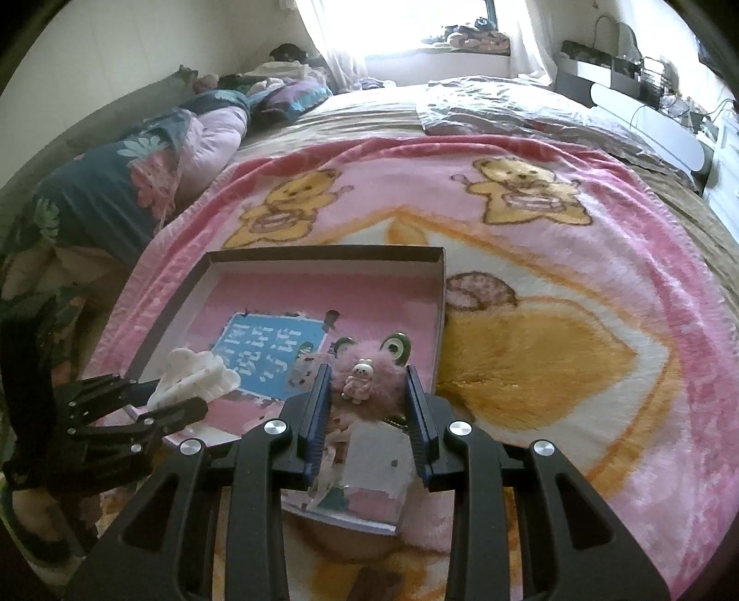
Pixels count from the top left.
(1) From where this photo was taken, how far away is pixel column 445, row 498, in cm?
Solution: 14.9 centimeters
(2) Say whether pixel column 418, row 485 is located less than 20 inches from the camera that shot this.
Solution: yes
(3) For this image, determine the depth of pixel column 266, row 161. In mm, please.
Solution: 549 millimeters
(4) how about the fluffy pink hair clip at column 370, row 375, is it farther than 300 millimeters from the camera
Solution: no
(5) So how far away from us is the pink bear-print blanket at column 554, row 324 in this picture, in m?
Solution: 0.208 meters
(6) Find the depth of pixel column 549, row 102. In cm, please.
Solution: 72.6 centimeters
